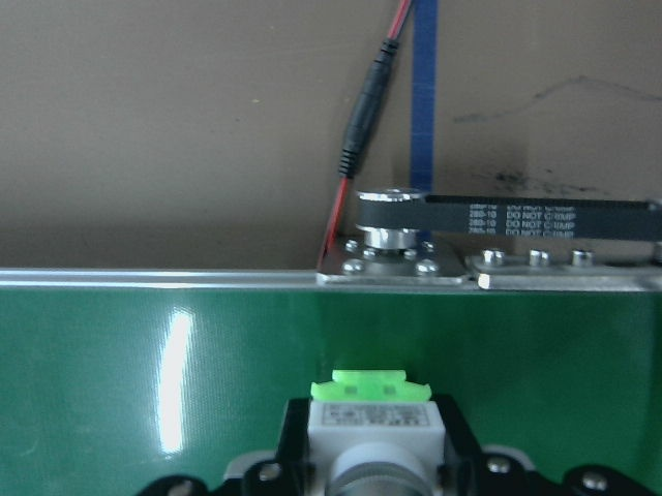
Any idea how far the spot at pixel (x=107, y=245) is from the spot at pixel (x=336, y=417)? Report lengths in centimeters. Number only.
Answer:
15.6
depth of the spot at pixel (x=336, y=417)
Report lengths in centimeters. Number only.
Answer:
13.3
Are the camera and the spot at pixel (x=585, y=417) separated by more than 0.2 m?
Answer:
no
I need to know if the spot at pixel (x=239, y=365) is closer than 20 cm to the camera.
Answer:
yes
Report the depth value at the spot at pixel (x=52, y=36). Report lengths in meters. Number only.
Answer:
0.214
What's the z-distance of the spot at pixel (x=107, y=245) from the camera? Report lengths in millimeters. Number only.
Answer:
232
